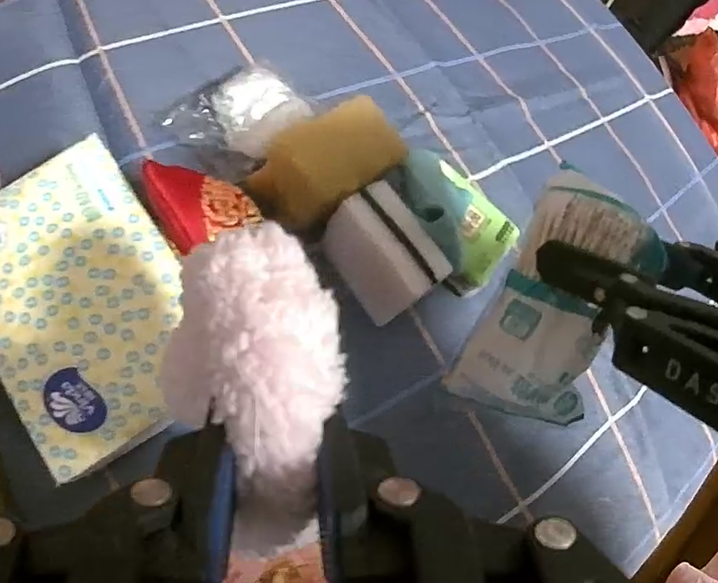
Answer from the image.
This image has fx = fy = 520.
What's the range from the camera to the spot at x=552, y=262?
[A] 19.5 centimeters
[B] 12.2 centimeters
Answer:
A
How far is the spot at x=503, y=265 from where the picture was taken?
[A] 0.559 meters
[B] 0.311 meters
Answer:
B
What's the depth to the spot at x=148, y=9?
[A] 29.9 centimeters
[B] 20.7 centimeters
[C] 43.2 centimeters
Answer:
A
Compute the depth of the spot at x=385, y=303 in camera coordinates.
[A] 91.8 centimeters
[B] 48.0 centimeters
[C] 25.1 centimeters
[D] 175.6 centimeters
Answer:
C
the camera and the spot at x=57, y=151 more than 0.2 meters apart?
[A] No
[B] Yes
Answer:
B
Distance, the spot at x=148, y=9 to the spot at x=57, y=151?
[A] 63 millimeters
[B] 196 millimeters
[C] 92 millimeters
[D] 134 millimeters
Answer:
D
